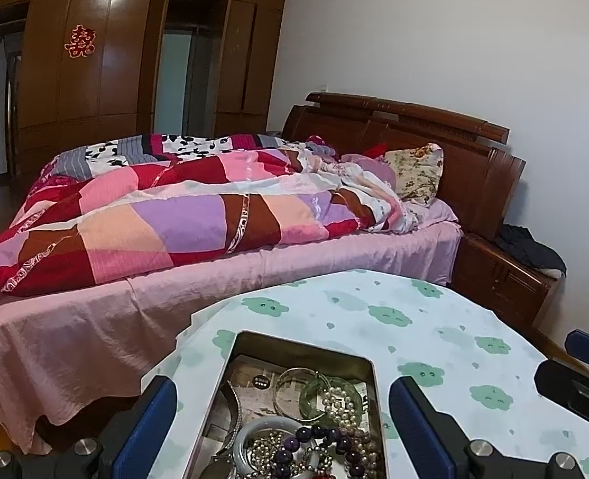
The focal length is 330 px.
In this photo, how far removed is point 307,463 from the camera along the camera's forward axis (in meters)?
0.214

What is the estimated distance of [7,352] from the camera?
19.37 inches

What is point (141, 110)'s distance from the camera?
265.4 centimetres

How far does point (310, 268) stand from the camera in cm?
99.1

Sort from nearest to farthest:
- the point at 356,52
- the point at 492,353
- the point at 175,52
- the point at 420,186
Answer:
1. the point at 492,353
2. the point at 420,186
3. the point at 356,52
4. the point at 175,52

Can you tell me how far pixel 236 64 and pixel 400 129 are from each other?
1965mm

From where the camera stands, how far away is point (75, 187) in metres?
1.022

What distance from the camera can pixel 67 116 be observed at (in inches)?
89.87

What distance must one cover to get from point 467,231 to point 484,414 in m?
1.451

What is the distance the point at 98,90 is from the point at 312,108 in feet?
6.409

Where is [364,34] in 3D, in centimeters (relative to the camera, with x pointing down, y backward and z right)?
(-172.8, -227.1, 58.2)

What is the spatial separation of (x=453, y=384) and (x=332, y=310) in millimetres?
204

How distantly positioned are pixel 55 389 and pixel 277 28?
3.724 m

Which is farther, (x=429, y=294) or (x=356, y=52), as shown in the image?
(x=356, y=52)

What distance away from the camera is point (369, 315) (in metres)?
0.466

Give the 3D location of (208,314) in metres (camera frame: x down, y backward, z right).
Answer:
(0.107, -0.454, -0.126)

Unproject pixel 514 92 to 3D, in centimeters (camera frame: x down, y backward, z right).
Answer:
(-91.0, -142.5, 125.7)

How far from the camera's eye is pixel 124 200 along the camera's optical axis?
83.5 cm

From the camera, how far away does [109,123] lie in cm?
255.9

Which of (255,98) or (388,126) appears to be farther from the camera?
(255,98)

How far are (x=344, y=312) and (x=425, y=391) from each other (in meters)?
0.170

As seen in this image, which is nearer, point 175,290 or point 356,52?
point 175,290

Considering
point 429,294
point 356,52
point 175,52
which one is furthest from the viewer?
point 175,52
